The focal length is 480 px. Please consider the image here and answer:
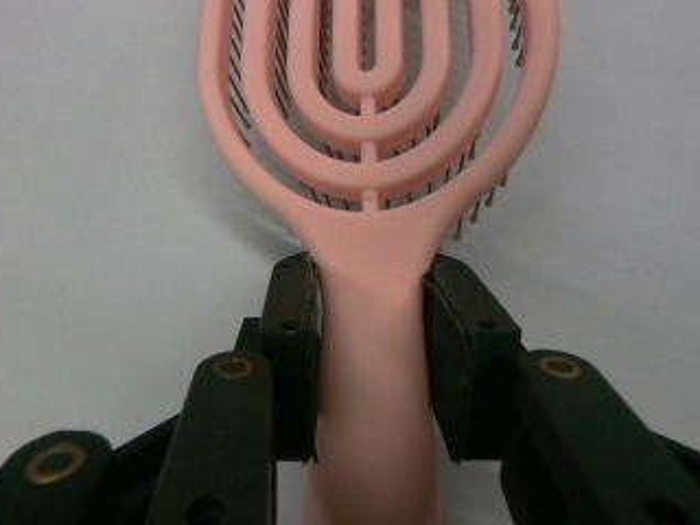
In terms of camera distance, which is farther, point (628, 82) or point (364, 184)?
point (628, 82)

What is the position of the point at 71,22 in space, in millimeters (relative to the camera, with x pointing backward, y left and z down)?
(-137, 83, -72)

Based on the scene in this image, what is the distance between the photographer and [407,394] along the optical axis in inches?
3.09

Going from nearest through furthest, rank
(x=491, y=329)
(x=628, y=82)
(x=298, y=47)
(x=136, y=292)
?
(x=491, y=329) → (x=298, y=47) → (x=136, y=292) → (x=628, y=82)

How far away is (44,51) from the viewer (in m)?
0.134

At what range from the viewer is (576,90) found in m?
0.135

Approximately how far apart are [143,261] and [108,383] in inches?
1.20

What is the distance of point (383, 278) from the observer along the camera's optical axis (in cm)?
8.1

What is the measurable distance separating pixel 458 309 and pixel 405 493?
31 millimetres

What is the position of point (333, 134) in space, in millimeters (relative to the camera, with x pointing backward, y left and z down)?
(-86, 3, -23)

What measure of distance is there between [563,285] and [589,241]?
1.4cm

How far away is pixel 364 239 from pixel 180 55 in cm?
9.2

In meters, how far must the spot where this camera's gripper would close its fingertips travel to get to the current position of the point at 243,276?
0.030

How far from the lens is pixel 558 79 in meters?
0.135

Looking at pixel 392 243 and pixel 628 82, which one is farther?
pixel 628 82

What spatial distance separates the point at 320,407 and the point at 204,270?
0.177ft

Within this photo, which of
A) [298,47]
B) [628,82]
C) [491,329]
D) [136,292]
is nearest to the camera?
[491,329]

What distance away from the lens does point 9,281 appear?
0.114m

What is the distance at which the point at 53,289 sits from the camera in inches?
4.48

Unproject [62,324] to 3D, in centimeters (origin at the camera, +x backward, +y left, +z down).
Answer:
(-11.1, 7.0, 1.5)

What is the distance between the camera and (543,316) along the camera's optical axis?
4.57 inches

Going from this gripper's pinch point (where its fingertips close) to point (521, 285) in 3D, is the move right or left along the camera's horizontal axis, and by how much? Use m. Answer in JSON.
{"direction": "right", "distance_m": 0.039}

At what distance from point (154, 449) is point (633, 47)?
0.158 m

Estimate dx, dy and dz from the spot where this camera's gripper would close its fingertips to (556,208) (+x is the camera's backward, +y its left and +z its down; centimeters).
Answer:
(-1.2, -5.0, -2.2)

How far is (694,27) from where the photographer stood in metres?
0.142

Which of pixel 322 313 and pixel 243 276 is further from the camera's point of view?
pixel 243 276

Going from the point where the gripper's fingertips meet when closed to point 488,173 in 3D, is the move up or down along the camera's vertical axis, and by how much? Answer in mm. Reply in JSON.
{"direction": "up", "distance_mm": 24}
